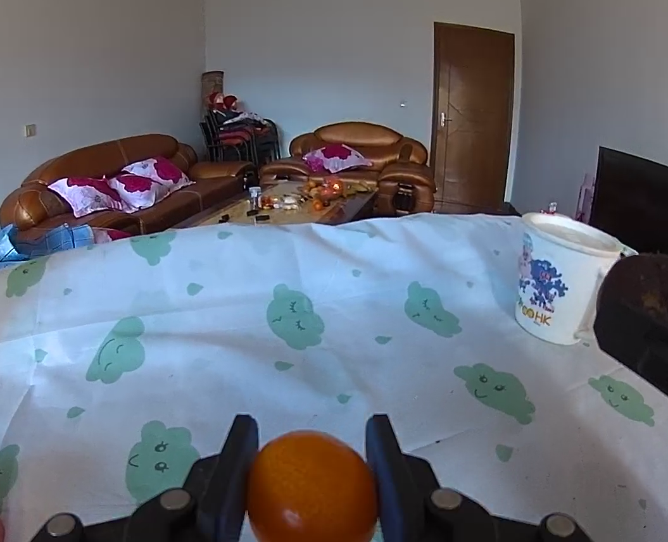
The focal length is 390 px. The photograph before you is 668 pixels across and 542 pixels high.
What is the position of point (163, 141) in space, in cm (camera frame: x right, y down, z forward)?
(-152.5, -123.7, 316.9)

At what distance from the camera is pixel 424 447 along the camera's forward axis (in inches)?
7.72

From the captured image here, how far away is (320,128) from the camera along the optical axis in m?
4.123

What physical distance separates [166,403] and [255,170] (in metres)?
3.565

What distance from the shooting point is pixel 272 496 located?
0.264 ft

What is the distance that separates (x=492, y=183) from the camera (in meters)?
4.045

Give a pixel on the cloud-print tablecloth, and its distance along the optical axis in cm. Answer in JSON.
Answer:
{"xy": [209, 339], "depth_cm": 28.1}

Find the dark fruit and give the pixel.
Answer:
(652, 288)

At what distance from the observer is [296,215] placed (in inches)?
70.72

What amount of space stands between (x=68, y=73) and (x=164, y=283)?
313.7 cm

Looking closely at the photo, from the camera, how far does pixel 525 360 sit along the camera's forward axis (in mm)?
275

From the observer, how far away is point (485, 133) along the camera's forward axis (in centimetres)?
386.7

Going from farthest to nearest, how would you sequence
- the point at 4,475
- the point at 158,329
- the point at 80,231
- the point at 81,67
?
the point at 81,67 > the point at 80,231 > the point at 158,329 > the point at 4,475

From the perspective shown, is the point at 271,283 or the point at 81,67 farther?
the point at 81,67

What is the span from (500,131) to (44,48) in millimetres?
4338

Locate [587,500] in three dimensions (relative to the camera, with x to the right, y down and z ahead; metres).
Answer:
(0.143, 0.118, 0.151)

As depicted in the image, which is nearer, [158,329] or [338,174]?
[158,329]

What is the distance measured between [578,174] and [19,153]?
158.55 inches

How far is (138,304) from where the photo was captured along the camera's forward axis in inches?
11.59
